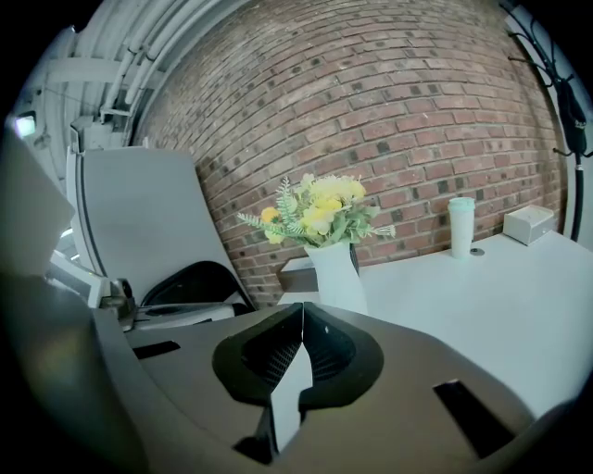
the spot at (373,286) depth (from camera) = 15.7 in
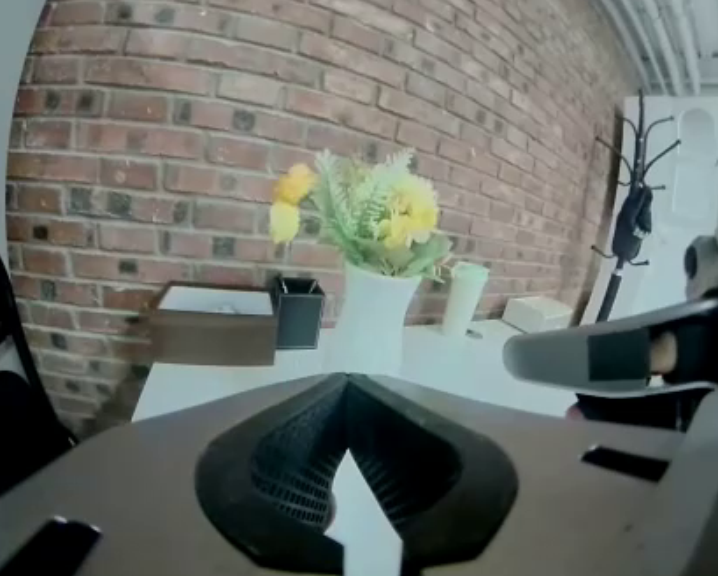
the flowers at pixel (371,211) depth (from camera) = 8.4 in
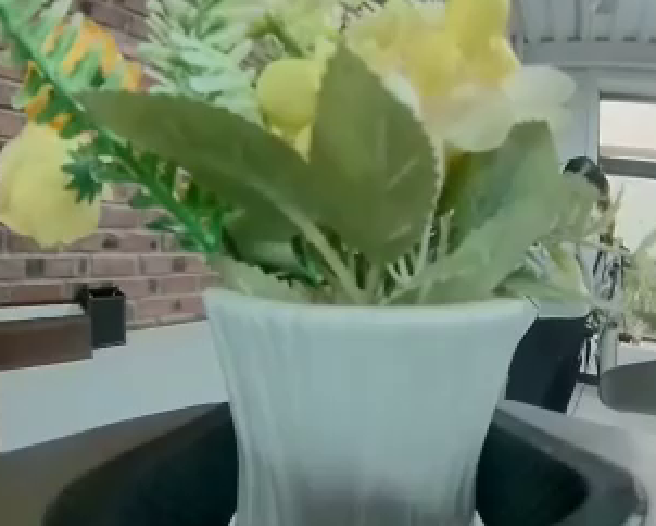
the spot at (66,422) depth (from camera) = 15.7 in
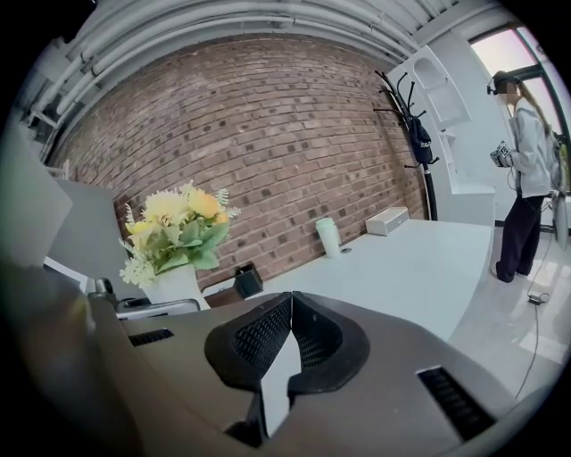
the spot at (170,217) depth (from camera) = 4.7 in
